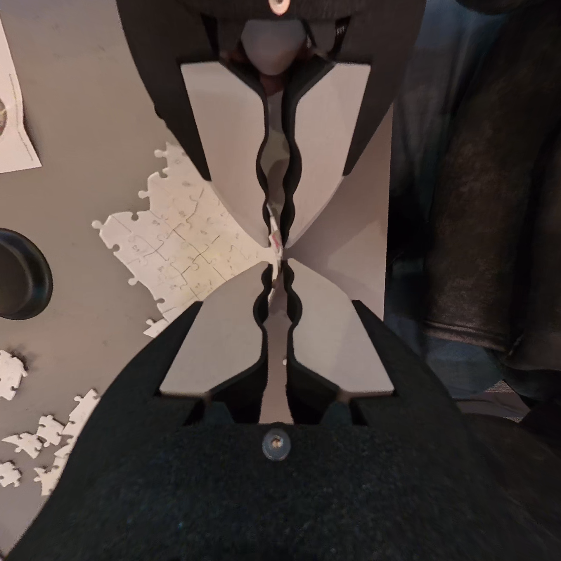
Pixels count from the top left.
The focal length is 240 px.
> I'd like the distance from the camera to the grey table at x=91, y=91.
about 20 cm
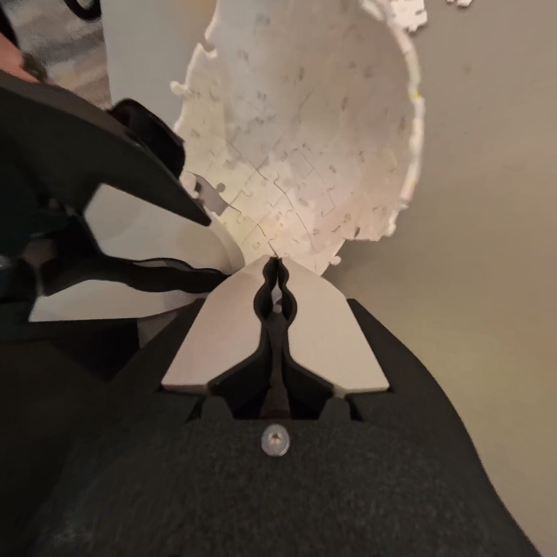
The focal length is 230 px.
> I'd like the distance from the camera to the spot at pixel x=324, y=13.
about 8 cm
